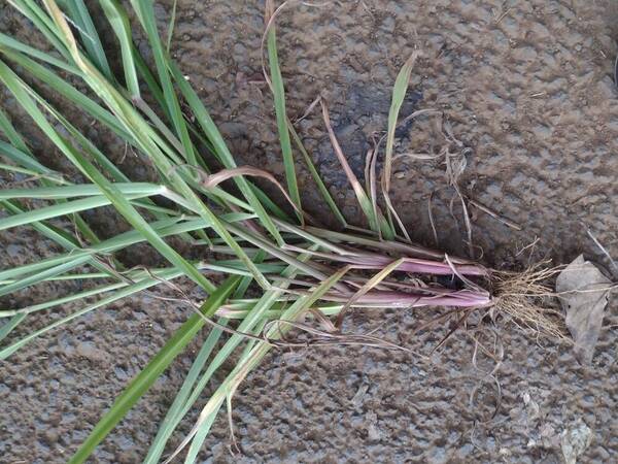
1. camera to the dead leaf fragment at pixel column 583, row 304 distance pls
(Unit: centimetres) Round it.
78 cm
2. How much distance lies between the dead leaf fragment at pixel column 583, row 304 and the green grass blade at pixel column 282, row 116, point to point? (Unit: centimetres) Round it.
31 cm
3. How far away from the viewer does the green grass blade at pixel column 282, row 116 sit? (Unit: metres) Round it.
0.72 m
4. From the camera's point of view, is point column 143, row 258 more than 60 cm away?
Yes
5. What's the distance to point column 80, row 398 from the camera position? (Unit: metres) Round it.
0.82 m
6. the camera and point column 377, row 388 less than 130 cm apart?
Yes
